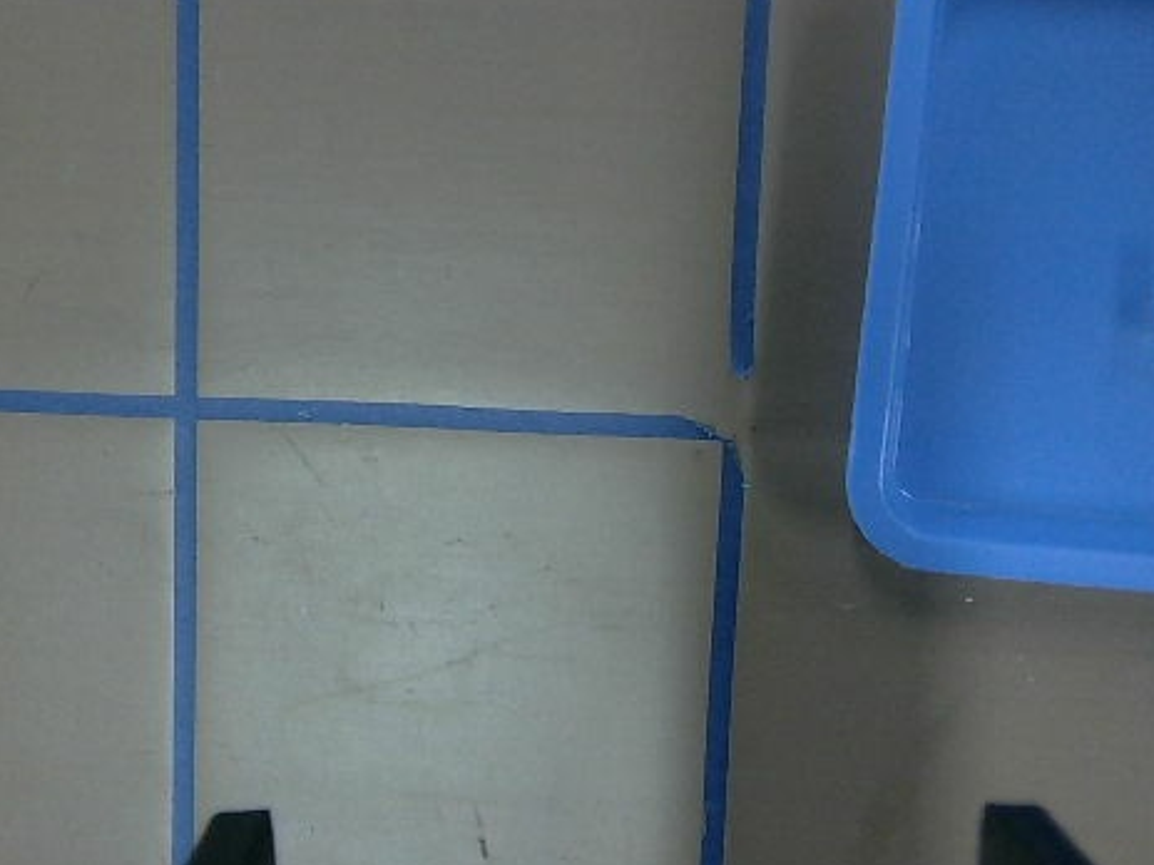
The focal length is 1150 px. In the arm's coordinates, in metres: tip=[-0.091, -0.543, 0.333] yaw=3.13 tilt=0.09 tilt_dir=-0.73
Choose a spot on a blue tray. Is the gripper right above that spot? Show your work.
Blue tray: pixel (1110, 110)
Spot straight below the gripper: (630, 493)
Offset right in the image ≈ 0.198 m
Offset up in the image ≈ 0.156 m
Image right, in the arm's axes = (cos(yaw), sin(yaw)) = (cos(3.13), sin(3.13)) = (-1.000, 0.012)
Image up, in the arm's axes = (-sin(yaw), cos(yaw)) = (-0.012, -1.000)
Move = offset right × image right + offset up × image up = 0.198 × (-1.000, 0.012) + 0.156 × (-0.012, -1.000) = (-0.200, -0.154) m
Goal = tip + move = (-0.091, -0.543) + (-0.200, -0.154) = (-0.291, -0.697) m
Length of the move = √((-0.200)² + (-0.154)²) = 0.252 m
Lined up (within 0.02 m)? 0.252 ≥ 0.02, so no
